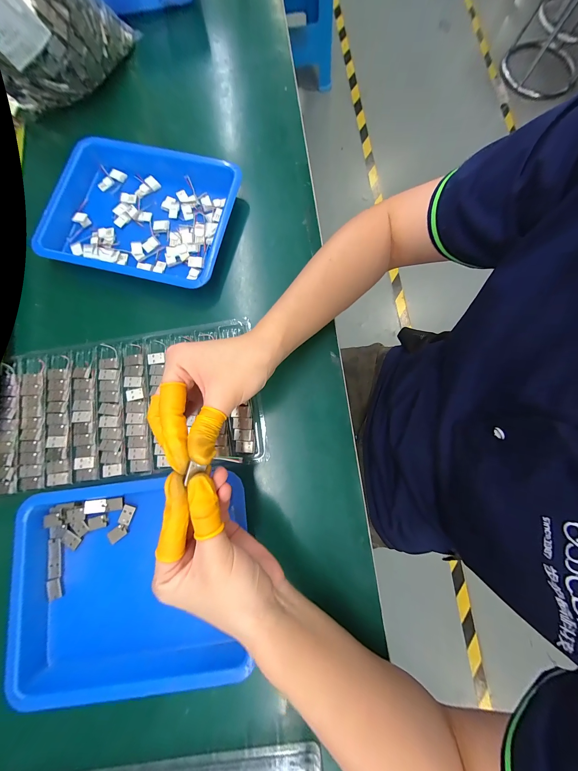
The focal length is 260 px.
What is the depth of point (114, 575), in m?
0.23
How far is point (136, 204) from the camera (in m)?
0.30
